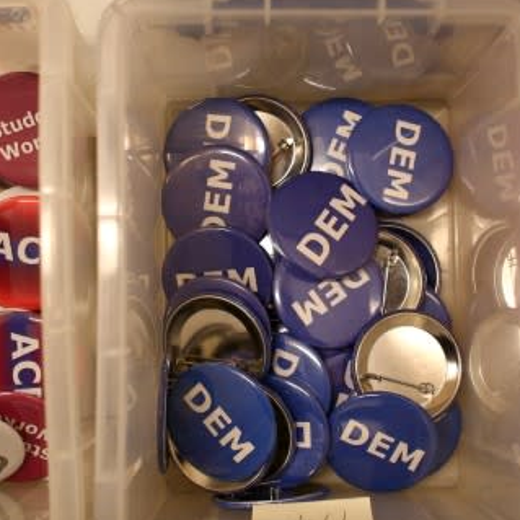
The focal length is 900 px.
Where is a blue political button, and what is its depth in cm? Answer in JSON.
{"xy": [220, 427], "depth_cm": 39.9}
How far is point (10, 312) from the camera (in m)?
0.42
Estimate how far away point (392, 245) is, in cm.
45.8
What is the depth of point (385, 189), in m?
0.44
